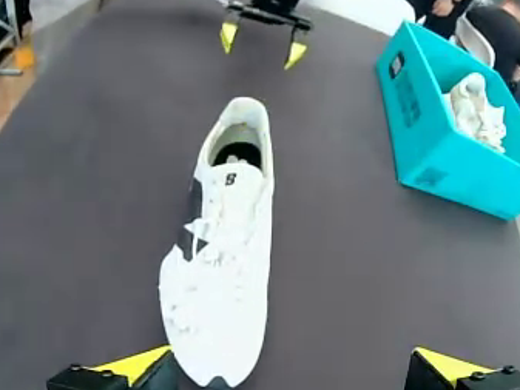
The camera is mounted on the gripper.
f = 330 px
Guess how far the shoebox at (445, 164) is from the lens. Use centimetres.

45.0 centimetres

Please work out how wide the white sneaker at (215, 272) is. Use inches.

3.4 inches

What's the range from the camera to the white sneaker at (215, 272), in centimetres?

27.8 centimetres

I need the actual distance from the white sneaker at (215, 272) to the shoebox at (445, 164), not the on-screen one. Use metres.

0.373 metres

